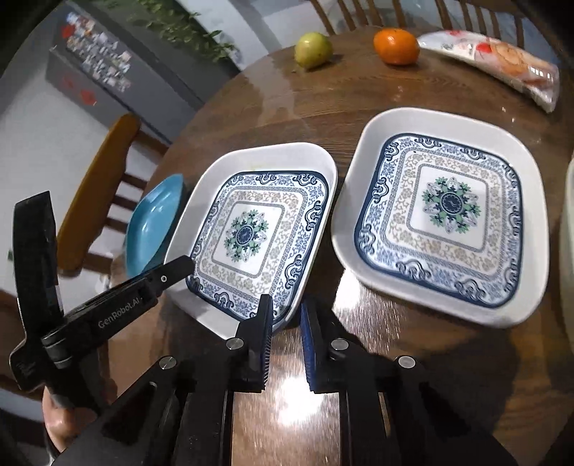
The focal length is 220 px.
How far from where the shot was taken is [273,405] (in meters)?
0.124

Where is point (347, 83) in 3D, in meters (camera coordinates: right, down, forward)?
(0.077, -0.201, 0.212)

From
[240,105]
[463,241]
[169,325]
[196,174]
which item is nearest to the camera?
[463,241]

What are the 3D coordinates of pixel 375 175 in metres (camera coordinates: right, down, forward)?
(0.067, -0.052, 0.149)

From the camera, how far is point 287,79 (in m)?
0.280

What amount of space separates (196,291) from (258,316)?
0.103 metres

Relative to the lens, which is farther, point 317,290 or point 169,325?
point 169,325

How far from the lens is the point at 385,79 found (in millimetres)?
187

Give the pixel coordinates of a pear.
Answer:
(314, 48)

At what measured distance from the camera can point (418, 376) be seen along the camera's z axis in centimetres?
5.6

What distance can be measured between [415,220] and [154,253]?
0.774 feet

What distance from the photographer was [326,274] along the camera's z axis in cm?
14.5

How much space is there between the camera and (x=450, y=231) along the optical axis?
0.364ft

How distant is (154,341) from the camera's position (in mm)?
201

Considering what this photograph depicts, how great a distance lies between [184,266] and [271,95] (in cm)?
26.8

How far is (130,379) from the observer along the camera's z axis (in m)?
0.203

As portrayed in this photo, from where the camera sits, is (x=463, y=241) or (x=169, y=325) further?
(x=169, y=325)

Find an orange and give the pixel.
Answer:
[396,47]

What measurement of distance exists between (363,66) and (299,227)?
262 mm
